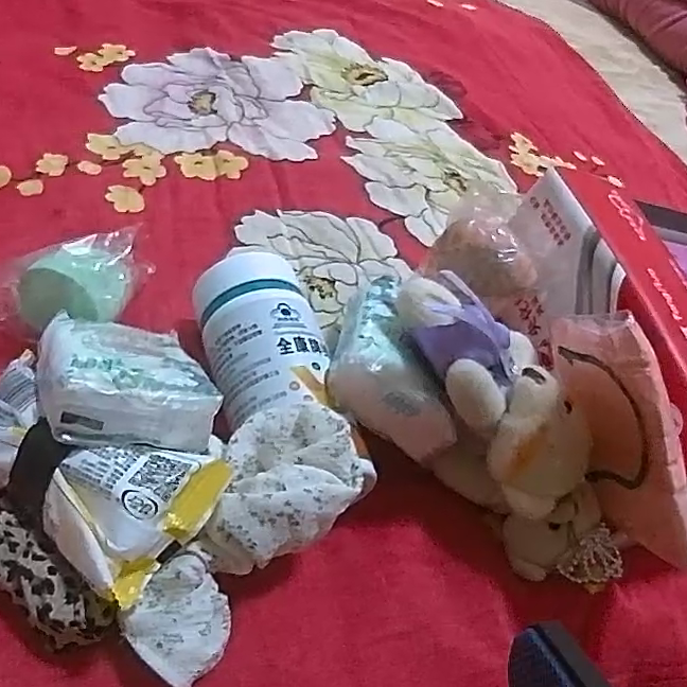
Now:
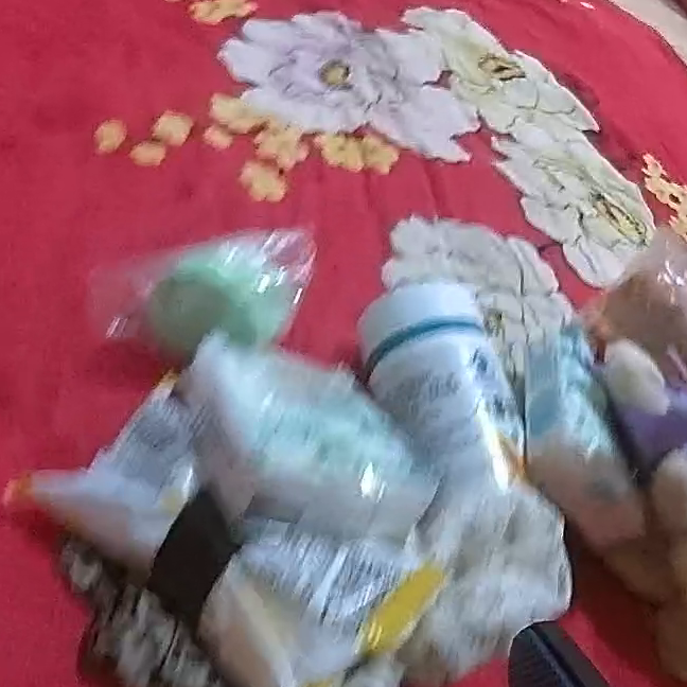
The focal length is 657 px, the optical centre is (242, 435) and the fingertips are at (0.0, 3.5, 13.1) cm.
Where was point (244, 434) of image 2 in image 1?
[57, 369]
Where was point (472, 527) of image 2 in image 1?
[262, 432]
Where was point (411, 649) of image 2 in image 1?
[210, 530]
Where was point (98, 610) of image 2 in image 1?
out of view
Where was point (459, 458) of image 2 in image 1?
[263, 386]
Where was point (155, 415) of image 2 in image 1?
[11, 376]
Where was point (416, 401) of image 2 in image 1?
[228, 347]
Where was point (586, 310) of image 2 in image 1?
[420, 267]
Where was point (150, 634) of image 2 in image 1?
[8, 535]
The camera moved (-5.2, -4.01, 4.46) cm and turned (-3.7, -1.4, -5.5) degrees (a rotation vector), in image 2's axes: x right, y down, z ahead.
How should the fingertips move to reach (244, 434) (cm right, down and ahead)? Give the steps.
In image 1: (57, 369)
Lens distortion: small
Without the rotation = (57, 369) rotated by (3.7, 1.4, 5.5) degrees = (82, 310)
Disparity in x = 82 - 244 = -162 px
Pixels from centre = 82 - 242 = -160 px
Depth = (focal length · move right - pixels from centre · move ahead) / disparity = (657 · (-5.2) - (-160) · 4.46) / (-162) = (-3416.4 - (-713.6)) / (-162) = -2702.8 / (-162) = 16.7 cm
Right of the camera = (x - centre x) · depth / focal length = (244 - 242) · 16.7 / 657 = 0.1 cm
Down from the camera = (y - centre y) · depth / focal length = (434 - 435) · 16.7 / 657 = 0.0 cm
Offset = (right, down, depth) - fingertips = (0.1, 0.0, 16.7) - (0.0, 3.5, 13.1) = (0.1, -3.5, 3.6) cm
Between the fingers? no
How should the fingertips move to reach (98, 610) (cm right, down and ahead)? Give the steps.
In image 1: out of view, so can't triangulate
Depth ≈ 17.9 cm
Right of the camera ≈ -4.1 cm
Down from the camera ≈ 5.0 cm
Offset = (right, down, depth) - fingertips = (-4.1, 5.0, 17.9) - (0.0, 3.5, 13.1) = (-4.1, 1.5, 4.8) cm
Between the fingers? no
